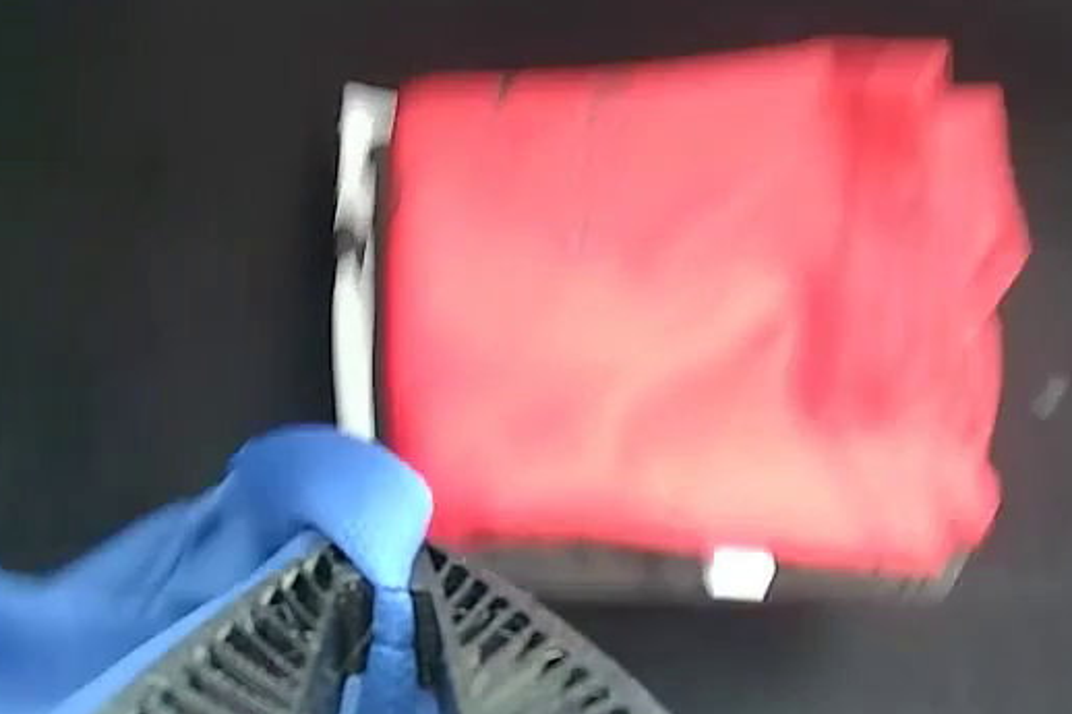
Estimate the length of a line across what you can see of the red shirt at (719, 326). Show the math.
Actual span ≈ 19.3 cm
Opposite edges: (333, 361), (1001, 301)
Apparent span = √((1001 − 333)² + (361 − 301)²) = 671 px
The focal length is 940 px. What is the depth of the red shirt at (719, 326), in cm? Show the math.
Distance from the camera = focal length × actual span ÷ apparent span = 940 × 19.3 ÷ 671 = 27.0 cm
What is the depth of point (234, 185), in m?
0.321
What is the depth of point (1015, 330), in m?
0.349
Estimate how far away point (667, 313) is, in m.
0.253
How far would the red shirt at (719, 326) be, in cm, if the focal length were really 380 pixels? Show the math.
Distance from the camera = focal length × actual span ÷ apparent span = 380 × 19.3 ÷ 671 = 10.9 cm
